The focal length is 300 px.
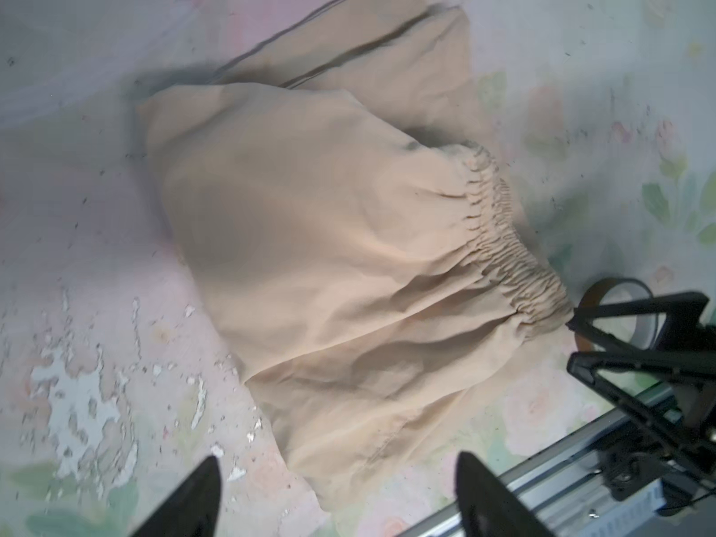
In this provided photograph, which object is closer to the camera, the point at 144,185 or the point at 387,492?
the point at 144,185

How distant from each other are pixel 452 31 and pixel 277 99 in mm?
177

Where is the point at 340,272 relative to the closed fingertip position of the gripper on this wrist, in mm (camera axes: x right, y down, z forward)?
(-6, -53, 117)

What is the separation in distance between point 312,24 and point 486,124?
170mm

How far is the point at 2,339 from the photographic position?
0.607 feet

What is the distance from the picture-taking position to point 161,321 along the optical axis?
21.5 centimetres

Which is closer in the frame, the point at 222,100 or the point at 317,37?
the point at 222,100

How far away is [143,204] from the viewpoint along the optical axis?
8.28 inches

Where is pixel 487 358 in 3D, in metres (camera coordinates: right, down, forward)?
(0.095, 0.063, 0.227)

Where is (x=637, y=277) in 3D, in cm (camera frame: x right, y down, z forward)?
(30.8, 1.0, 35.7)

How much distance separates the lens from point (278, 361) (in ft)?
0.672

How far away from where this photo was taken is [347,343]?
226mm

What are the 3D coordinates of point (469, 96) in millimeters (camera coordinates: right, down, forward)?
(98, -143, 288)

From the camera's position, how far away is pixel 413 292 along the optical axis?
224 mm

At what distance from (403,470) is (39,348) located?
1.007ft

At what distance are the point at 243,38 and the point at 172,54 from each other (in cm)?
5.1

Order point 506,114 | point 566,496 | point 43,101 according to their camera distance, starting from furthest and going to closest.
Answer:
point 566,496, point 506,114, point 43,101

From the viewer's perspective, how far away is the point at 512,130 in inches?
11.96

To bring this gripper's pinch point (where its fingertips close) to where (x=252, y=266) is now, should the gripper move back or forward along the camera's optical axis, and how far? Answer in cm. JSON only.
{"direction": "forward", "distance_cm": 10.9}

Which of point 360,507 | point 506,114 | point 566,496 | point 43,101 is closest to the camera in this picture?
point 43,101

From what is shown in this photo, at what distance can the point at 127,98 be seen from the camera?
0.677 feet

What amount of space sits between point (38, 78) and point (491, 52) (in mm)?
348

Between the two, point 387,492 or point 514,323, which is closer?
point 514,323

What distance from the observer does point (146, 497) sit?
21.2 centimetres

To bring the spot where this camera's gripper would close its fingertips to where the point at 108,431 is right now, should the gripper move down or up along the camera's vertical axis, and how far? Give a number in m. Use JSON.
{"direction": "down", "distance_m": 0.056}

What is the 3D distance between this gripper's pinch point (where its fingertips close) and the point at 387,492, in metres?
0.233

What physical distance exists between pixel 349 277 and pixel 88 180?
19.0cm
